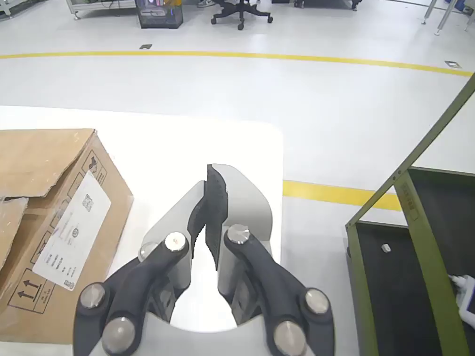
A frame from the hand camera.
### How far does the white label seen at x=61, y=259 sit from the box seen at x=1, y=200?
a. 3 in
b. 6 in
a

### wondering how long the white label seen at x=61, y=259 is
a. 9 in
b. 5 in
b

